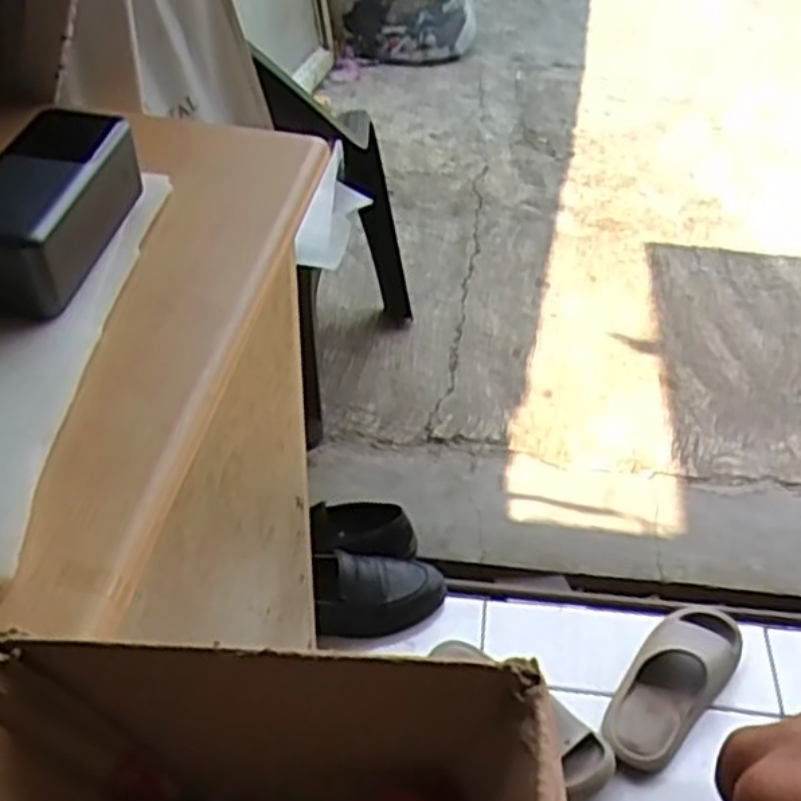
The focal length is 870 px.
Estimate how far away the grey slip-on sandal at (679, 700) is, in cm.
114.1
